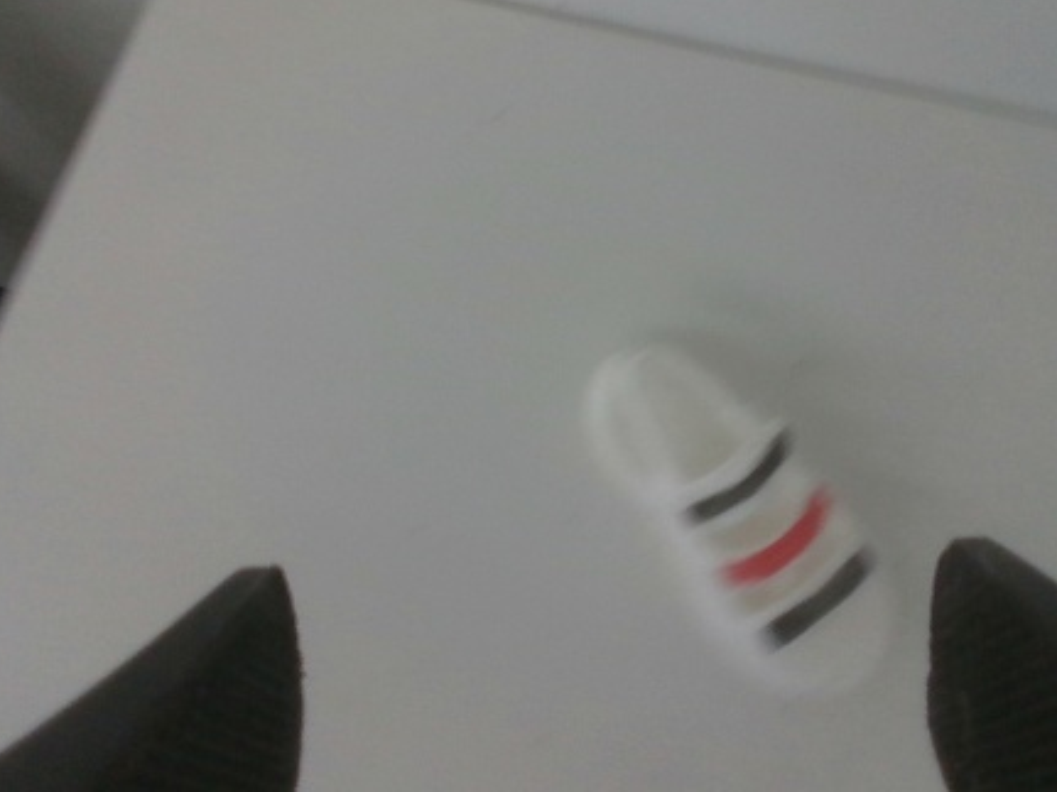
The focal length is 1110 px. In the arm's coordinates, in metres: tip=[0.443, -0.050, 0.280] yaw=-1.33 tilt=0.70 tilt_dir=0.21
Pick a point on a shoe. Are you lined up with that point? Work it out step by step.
Shoe: pixel (749, 518)
Where the gripper would land if it went straight down: (595, 705)
Gap right in the picture ~ 0.048 m
Gap up in the picture ~ 0.051 m
Picture right, in the arm's axes = (cos(yaw), sin(yaw)) = (cos(-1.33), sin(-1.33)) = (0.238, -0.971)
Picture up, in the arm's axes = (-sin(yaw), cos(yaw)) = (0.971, 0.238)
Move = gap right * picture right + gap up * picture up = 0.048 * (0.238, -0.971) + 0.051 * (0.971, 0.238) = (0.061, -0.034) m
Goal = tip + move = (0.443, -0.050) + (0.061, -0.034) = (0.504, -0.084) m
Distance to move = sqrt(0.061**2 + (-0.034)**2) = 0.070 m
Lined up (within 0.02 m)? 0.070 >= 0.02, so no
